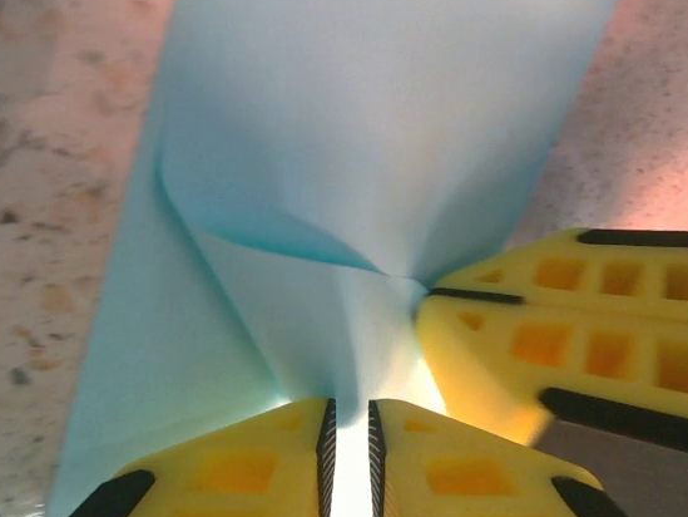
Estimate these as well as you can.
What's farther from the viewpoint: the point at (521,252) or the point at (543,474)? The point at (521,252)
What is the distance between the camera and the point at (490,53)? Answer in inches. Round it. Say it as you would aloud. Four inches
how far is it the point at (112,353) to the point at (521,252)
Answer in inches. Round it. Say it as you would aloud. Four inches
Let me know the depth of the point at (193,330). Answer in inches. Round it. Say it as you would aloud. Three inches
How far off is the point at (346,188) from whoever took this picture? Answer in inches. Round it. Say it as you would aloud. Four inches
